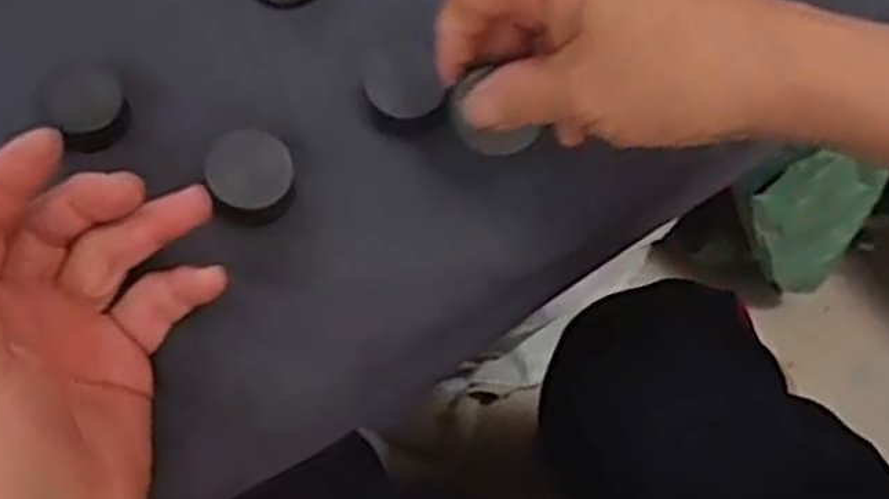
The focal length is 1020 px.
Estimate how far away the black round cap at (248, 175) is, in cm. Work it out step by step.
Endpoints: (248, 127), (248, 223)
True span: about 3.6 cm
Span in pixels = 223 - 127 = 96 px
Depth = focal length * true span / span in pixels = 1020 * 3.6 / 96 = 38.2 cm
